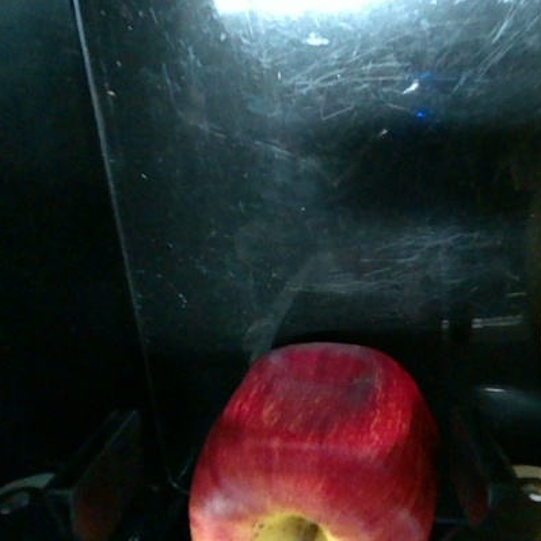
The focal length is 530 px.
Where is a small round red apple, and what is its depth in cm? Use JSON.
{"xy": [316, 446], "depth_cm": 12.4}
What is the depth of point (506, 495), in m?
0.105
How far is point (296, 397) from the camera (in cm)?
13.7
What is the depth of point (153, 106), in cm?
16.8
